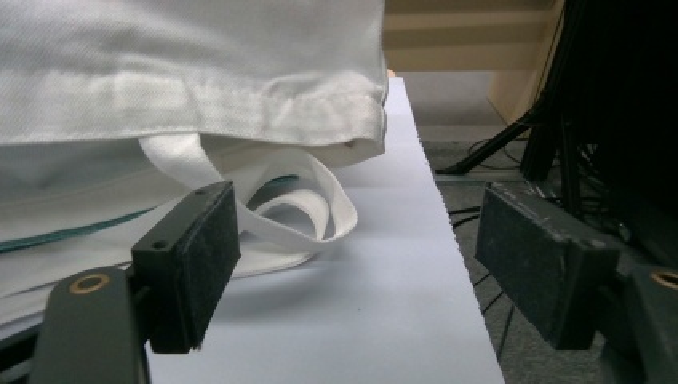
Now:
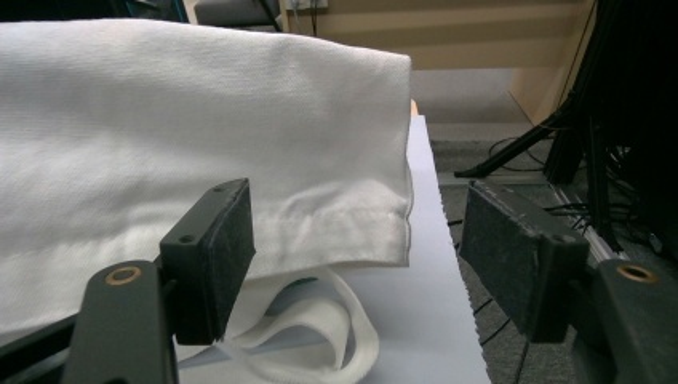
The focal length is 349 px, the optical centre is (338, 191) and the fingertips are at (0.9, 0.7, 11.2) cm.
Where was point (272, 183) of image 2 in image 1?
[256, 62]
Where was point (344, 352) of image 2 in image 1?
[324, 230]
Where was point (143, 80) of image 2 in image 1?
out of view
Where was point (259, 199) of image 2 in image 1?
[243, 75]
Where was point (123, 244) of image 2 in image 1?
[113, 82]
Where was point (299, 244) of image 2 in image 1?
[281, 120]
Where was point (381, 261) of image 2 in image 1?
[359, 137]
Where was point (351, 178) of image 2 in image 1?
[331, 70]
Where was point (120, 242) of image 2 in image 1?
[110, 80]
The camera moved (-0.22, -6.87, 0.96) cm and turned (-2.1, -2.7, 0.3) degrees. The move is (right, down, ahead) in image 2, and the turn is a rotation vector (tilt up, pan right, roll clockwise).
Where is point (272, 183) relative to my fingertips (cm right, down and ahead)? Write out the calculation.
Match in image 1: (256, 62)
Lens distortion: small
Corrected for the turn = (256, 62) rotated by (2.1, 2.7, -0.3) degrees = (271, 49)
Shift in y = 49 - 183 = -134 px
Pixels from centre = 49 - 191 = -142 px
Depth = (focal length · move down - pixels from centre · move ahead) / shift = (349 · (-6.87) - (-142) · 0.96) / (-134) = (-2397.63 - (-136.32)) / (-134) = -2261.31 / (-134) = 16.9 cm
Right of the camera = (x - centre x) · depth / focal length = (272 - 338) · 16.9 / 349 = -3.2 cm
Down from the camera = (y - centre y) · depth / focal length = (183 - 191) · 16.9 / 349 = -0.4 cm
Offset = (right, down, depth) - fingertips = (-3.2, -0.4, 16.9) - (0.9, 0.7, 11.2) = (-4.1, -1.1, 5.7) cm
Between the fingers? no
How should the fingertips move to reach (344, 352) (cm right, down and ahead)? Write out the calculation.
Match in image 1: (324, 230)
Lens distortion: small
Corrected for the turn = (324, 230) rotated by (2.1, 2.7, -0.3) degrees = (341, 217)
Shift in y = 217 - 352 = -135 px
Pixels from centre = 217 - 191 = 26 px
Depth = (focal length · move down - pixels from centre · move ahead) / shift = (349 · (-6.87) - 26 · 0.96) / (-135) = (-2397.63 - 24.96) / (-135) = -2422.59 / (-135) = 17.9 cm
Right of the camera = (x - centre x) · depth / focal length = (344 - 338) · 17.9 / 349 = 0.3 cm
Down from the camera = (y - centre y) · depth / focal length = (352 - 191) · 17.9 / 349 = 8.3 cm
Offset = (right, down, depth) - fingertips = (0.3, 8.3, 17.9) - (0.9, 0.7, 11.2) = (-0.6, 7.6, 6.7) cm
Between the fingers? no
